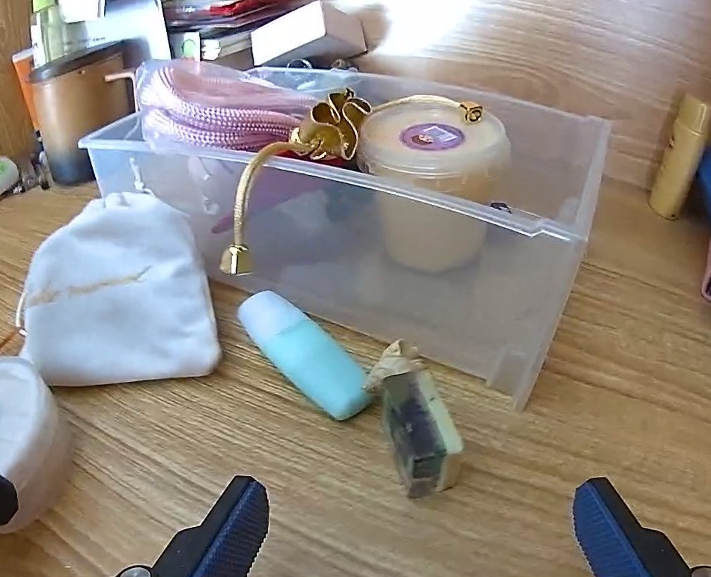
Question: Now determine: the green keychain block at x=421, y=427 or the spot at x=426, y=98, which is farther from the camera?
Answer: The spot at x=426, y=98.

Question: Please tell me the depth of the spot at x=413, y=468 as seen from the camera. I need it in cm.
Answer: 13.1 cm.

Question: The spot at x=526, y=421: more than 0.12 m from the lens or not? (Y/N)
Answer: Y.

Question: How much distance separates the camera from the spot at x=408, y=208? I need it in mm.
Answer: 145 mm.

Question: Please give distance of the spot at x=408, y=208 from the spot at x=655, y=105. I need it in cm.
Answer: 30.4 cm.

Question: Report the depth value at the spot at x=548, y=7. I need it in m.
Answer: 0.304 m.

